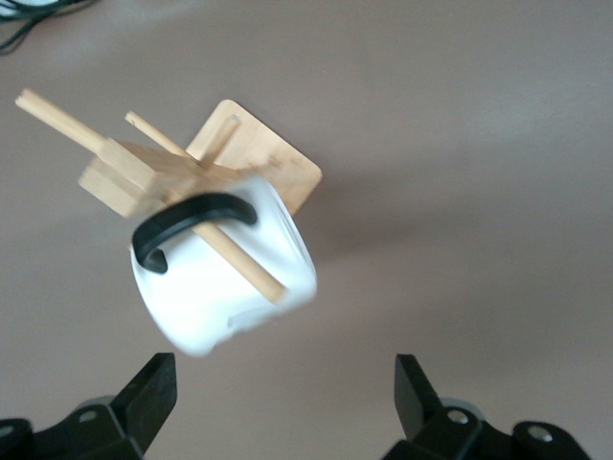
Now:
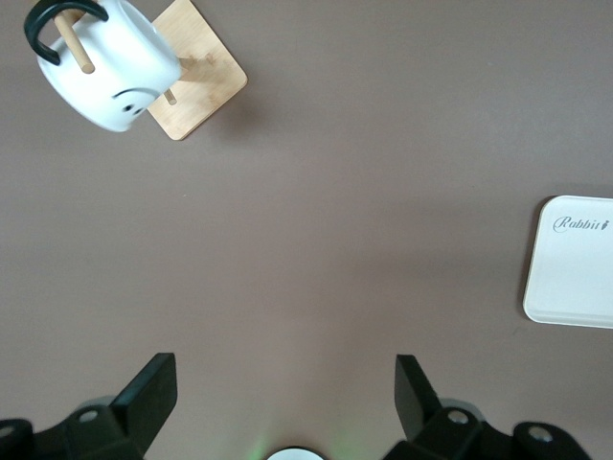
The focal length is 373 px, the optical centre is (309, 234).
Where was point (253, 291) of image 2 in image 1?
[383, 411]
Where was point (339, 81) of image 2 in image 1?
[427, 147]
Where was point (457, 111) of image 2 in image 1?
[568, 145]
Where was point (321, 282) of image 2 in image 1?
[460, 378]
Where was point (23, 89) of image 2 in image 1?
[56, 253]
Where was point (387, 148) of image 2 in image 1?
[499, 206]
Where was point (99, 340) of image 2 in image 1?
out of view
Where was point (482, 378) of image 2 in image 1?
out of view
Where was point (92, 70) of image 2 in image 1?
[281, 293]
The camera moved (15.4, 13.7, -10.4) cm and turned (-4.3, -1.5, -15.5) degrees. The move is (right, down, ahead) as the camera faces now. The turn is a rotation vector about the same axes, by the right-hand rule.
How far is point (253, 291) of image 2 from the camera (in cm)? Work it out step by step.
Same point in image 1: (383, 411)
Lens distortion: small
Corrected for the turn = (383, 411) rotated by (4.3, 1.5, 15.5) degrees = (345, 393)
Shift in y = 393 - 291 = 102 px
Pixels from centre = 393 - 234 = 159 px
Depth = (focal length * move down - pixels from centre * move ahead) / shift = (373 * 13.7 - 159 * (-10.4)) / 102 = (5110.1 - (-1653.6)) / 102 = 6763.7 / 102 = 66.3 cm
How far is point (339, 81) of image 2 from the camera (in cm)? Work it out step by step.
Same point in image 1: (427, 147)
Lens distortion: small
Corrected for the turn = (427, 147) rotated by (4.3, 1.5, 15.5) degrees = (463, 154)
Shift in x = 463 - 339 = 124 px
Pixels from centre = 463 - 309 = 154 px
Depth = (focal length * move right - pixels from centre * move ahead) / shift = (373 * 15.4 - 154 * (-10.4)) / 124 = (5744.2 - (-1601.6)) / 124 = 7345.8 / 124 = 59.2 cm
